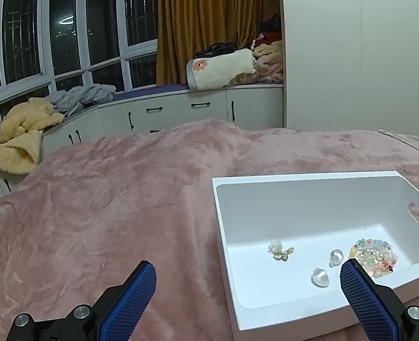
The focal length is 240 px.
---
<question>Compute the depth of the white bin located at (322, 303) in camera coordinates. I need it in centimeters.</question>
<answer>13.0 centimetres</answer>
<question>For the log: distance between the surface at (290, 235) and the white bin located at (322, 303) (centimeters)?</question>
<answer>18.7 centimetres</answer>
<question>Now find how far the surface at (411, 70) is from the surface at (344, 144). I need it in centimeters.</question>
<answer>95.1 centimetres</answer>
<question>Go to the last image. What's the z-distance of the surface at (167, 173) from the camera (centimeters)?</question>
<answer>43.6 centimetres</answer>
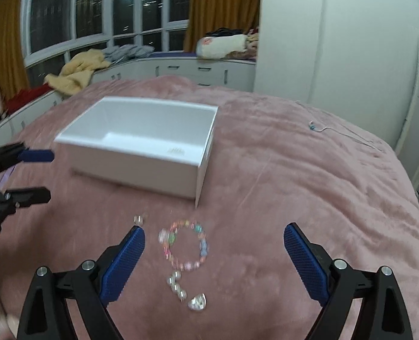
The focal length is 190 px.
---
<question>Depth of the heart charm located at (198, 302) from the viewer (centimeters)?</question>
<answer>18.3 centimetres</answer>
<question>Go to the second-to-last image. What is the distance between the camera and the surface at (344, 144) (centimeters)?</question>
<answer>58.9 centimetres</answer>
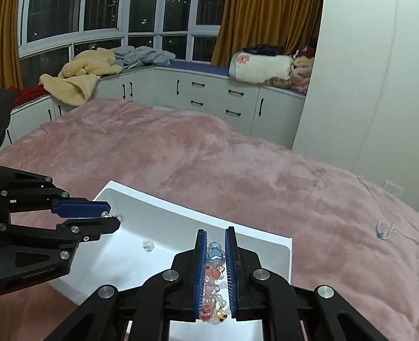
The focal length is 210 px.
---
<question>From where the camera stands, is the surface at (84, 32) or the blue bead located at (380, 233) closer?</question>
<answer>the blue bead located at (380, 233)</answer>
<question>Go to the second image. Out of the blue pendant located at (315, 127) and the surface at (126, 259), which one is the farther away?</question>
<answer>the blue pendant located at (315, 127)</answer>
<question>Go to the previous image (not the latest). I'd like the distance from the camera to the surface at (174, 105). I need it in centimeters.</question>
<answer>36.9 centimetres</answer>
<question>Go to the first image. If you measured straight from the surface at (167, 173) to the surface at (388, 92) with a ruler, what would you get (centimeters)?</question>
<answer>126.2 centimetres</answer>
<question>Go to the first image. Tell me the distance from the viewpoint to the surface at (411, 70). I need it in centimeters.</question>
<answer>90.8 centimetres</answer>
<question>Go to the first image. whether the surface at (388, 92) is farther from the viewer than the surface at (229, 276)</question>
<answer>yep</answer>
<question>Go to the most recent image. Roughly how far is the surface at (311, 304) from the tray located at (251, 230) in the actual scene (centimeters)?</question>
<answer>21.4 centimetres</answer>
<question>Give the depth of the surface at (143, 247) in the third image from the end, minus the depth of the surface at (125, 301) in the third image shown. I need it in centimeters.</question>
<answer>22.9 centimetres</answer>
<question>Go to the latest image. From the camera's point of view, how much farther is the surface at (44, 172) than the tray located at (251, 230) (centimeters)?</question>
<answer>20.8 centimetres</answer>
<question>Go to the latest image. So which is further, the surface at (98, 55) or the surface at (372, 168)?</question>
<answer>the surface at (98, 55)</answer>
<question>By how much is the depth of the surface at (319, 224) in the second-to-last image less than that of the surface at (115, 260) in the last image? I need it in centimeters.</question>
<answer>4.7 centimetres</answer>
